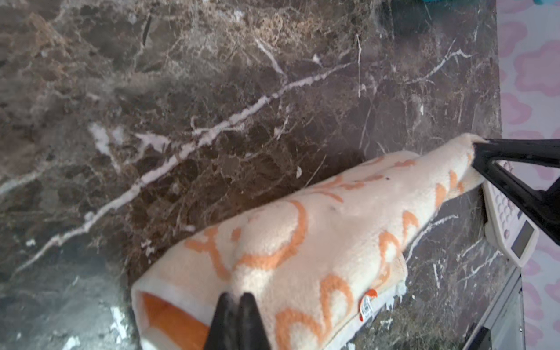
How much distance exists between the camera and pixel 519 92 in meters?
0.620

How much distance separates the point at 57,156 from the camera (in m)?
0.130

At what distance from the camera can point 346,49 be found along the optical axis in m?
0.275

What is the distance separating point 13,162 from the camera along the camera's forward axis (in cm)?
11.9

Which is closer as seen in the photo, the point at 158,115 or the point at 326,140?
the point at 158,115

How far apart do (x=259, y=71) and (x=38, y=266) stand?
17.0cm

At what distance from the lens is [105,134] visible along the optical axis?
14.4 cm

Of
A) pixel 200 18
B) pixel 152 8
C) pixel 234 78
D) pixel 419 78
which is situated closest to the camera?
pixel 152 8

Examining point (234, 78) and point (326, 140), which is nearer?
point (234, 78)

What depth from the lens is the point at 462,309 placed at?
0.515 m

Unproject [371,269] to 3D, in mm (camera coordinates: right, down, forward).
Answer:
(40, 39, 148)

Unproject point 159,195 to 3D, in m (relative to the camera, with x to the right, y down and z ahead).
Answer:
(-0.072, 0.011, 0.168)

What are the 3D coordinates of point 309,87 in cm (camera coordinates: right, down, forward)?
(2.2, -6.9, 24.6)

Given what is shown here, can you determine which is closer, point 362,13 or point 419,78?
point 362,13

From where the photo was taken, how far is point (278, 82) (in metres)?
0.223

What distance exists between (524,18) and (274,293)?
2.302 ft

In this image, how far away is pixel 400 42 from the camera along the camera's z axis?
335 mm

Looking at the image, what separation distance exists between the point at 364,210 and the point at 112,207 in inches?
5.23

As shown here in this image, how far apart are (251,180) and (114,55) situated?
117mm

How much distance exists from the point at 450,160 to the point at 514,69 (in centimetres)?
53.3

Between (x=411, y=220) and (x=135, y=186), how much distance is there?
0.503 ft

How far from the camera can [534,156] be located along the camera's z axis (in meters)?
0.230

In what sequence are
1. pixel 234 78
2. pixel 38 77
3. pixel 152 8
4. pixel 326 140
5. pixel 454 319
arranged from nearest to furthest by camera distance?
pixel 38 77 < pixel 152 8 < pixel 234 78 < pixel 326 140 < pixel 454 319
